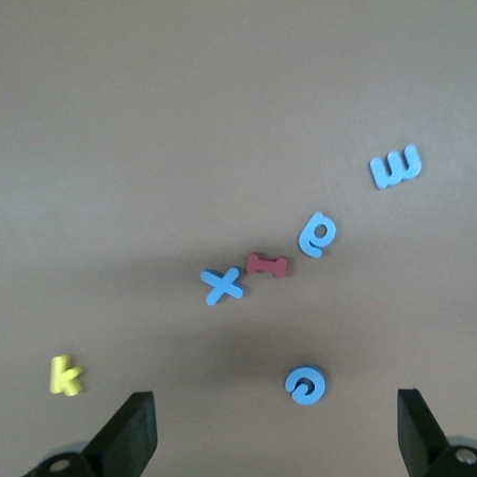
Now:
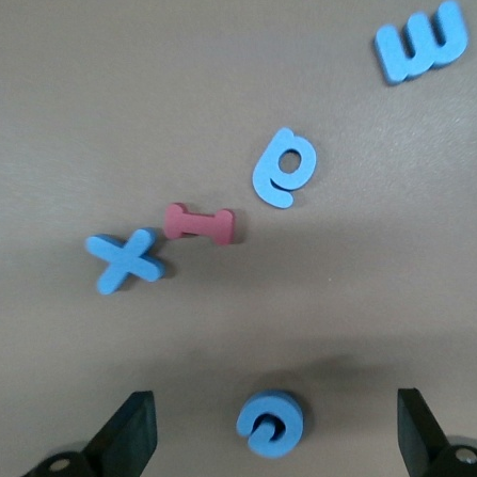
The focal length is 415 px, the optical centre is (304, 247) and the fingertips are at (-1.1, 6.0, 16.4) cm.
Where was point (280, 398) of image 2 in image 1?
[312, 369]
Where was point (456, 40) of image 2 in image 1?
[415, 166]
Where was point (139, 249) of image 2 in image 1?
[231, 279]
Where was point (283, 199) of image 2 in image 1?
[316, 252]
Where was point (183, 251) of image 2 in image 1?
[256, 280]
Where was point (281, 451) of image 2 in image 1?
[312, 401]
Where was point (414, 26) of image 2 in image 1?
[391, 158]
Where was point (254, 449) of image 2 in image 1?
[295, 400]
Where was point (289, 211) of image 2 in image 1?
[320, 259]
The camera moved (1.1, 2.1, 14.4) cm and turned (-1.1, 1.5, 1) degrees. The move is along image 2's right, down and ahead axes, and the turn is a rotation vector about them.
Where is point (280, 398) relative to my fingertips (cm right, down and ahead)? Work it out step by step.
Match in image 1: (312, 369)
Lens distortion: small
Without the rotation = (312, 369) rotated by (1.1, -1.5, -1) degrees = (303, 360)
Disparity in y = 360 - 398 = -38 px
Pixels from centre = 360 - 247 = 113 px
Depth = (focal length × move down - pixels from centre × move ahead) / disparity = (415 × 2.1 - 113 × 14.4) / (-38) = (871.5 - 1627.2) / (-38) = -755.7 / (-38) = 19.9 cm
Right of the camera = (x - centre x) × depth / focal length = (280 - 304) × 19.9 / 415 = -1.2 cm
Down from the camera = (y - centre y) × depth / focal length = (398 - 247) × 19.9 / 415 = 7.2 cm
Offset = (right, down, depth) - fingertips = (-1.2, 7.2, 19.9) - (-1.1, 6.0, 16.4) = (-0.1, 1.2, 3.5) cm
Between the fingers? no
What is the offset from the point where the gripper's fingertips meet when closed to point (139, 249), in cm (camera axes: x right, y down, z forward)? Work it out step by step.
Match in image 1: (231, 279)
Lens distortion: small
Without the rotation = (231, 279) rotated by (1.1, -1.5, -1) degrees = (220, 273)
Disparity in x = 220 - 139 = 81 px
Pixels from centre = 220 - 304 = -84 px
Depth = (focal length × move right - pixels from centre × move ahead) / disparity = (415 × 1.1 - (-84) × 14.4) / 81 = (456.5 - (-1209.6)) / 81 = 1666.1 / 81 = 20.6 cm
Right of the camera = (x - centre x) × depth / focal length = (139 - 304) × 20.6 / 415 = -8.2 cm
Down from the camera = (y - centre y) × depth / focal length = (249 - 247) × 20.6 / 415 = 0.1 cm
Offset = (right, down, depth) - fingertips = (-8.2, 0.1, 20.6) - (-1.1, 6.0, 16.4) = (-7.1, -5.9, 4.2) cm
Between the fingers? no
